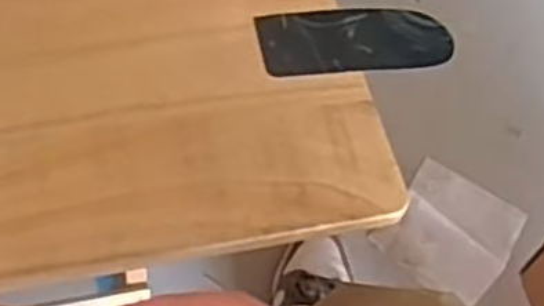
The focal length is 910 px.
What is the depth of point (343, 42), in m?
0.754
